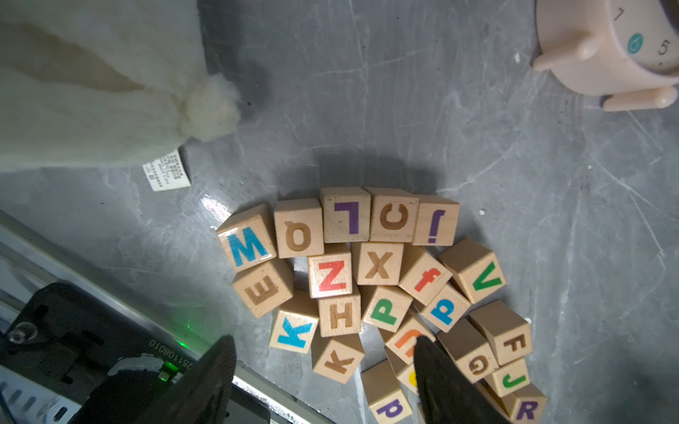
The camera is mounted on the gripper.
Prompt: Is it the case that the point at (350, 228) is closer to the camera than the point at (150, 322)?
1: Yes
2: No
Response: 1

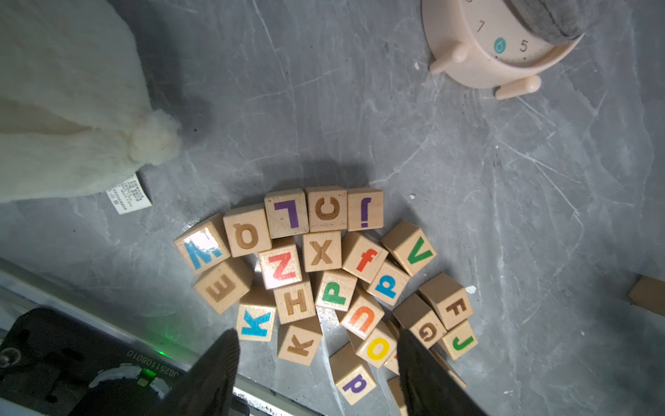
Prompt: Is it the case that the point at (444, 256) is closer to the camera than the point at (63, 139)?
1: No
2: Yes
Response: 1

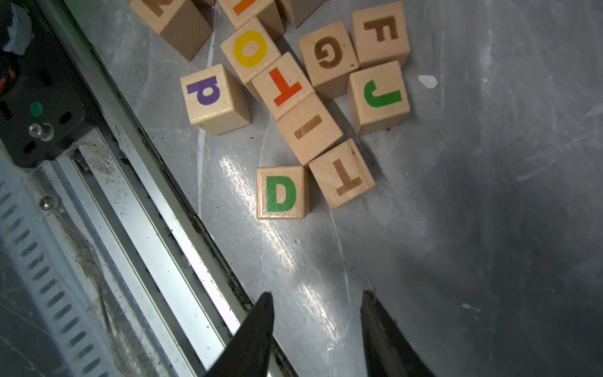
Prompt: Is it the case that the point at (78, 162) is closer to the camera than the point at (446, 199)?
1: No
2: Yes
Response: 1

